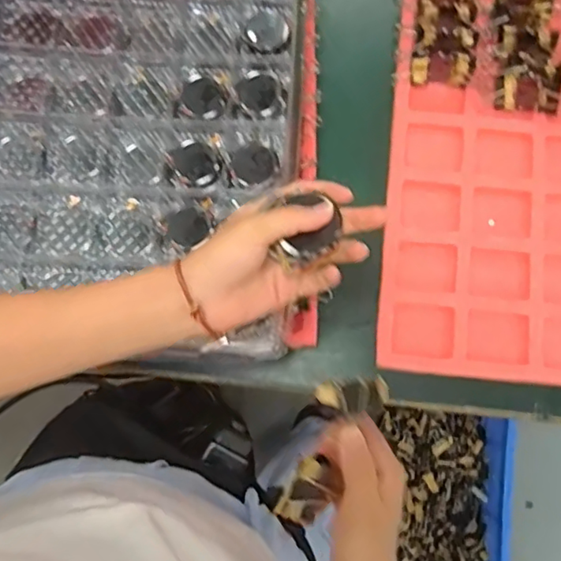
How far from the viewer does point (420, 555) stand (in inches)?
47.72

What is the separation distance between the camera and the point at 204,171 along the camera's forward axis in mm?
565

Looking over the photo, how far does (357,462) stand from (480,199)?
1.237 ft

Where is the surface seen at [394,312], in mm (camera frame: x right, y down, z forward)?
(122, 34, 606)

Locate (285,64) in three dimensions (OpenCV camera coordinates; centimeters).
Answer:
(0.6, -21.7, 57.8)

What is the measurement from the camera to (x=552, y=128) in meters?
0.627

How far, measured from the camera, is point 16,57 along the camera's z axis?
1.963ft

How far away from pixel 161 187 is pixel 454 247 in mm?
312

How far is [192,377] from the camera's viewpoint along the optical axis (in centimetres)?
64.2

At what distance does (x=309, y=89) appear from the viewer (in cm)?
63.8

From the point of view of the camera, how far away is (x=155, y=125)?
58.2cm

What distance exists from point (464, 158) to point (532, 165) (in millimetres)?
76

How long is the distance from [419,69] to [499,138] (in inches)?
4.76

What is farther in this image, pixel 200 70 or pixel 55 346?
pixel 200 70

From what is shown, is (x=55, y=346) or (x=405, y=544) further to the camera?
(x=405, y=544)

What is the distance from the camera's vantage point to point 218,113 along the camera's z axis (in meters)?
0.574

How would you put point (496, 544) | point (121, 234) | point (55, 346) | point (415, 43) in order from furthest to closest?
point (496, 544) > point (415, 43) > point (121, 234) > point (55, 346)

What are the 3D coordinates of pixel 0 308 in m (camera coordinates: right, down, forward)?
(-0.168, 0.016, 0.366)

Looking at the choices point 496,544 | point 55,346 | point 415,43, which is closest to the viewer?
point 55,346

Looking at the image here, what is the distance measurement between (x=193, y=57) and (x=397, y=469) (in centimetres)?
44.1

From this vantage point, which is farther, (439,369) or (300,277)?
(439,369)

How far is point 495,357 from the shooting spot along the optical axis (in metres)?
0.591

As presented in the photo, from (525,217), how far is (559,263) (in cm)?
6.1
